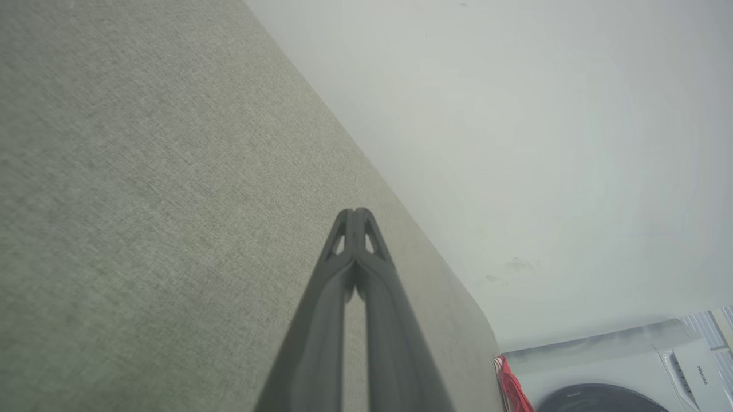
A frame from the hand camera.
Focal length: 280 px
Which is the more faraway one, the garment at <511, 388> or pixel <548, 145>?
Pixel <548, 145>, by depth.
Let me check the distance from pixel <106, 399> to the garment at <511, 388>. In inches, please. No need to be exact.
Just about 24in.
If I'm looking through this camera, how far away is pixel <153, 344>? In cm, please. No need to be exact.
It's roughly 13cm from the lens.
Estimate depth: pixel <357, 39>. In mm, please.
Close to 561mm.
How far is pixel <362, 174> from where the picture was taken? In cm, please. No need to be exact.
The camera is 39cm from pixel <362, 174>.
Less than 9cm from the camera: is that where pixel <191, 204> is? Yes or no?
No.
